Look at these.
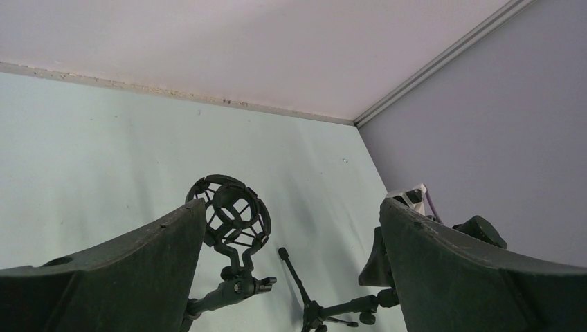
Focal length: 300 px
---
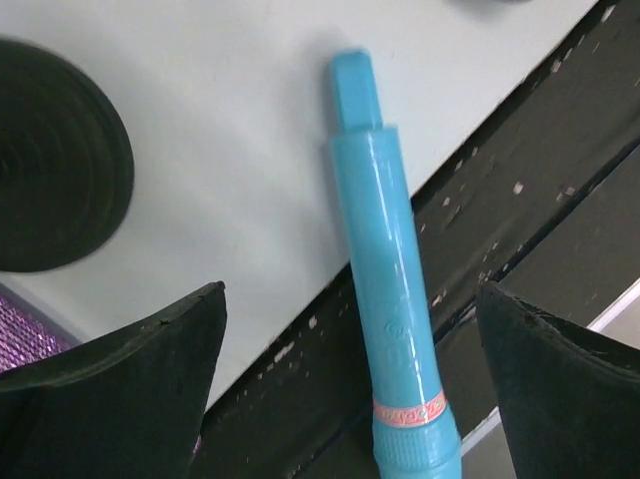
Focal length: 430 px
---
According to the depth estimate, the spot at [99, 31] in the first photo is 42 cm from the camera.
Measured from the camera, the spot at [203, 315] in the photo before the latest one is 41 cm away.
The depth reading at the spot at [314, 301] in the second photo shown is 24 cm.
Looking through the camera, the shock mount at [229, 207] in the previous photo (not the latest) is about 30 cm away.
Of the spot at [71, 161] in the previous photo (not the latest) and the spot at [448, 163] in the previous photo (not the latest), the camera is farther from the spot at [448, 163] in the previous photo (not the latest).
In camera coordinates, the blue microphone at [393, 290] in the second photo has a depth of 19 cm.
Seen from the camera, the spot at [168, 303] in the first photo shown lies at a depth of 10 cm.
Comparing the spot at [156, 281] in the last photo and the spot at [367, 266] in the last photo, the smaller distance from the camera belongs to the spot at [367, 266] in the last photo.
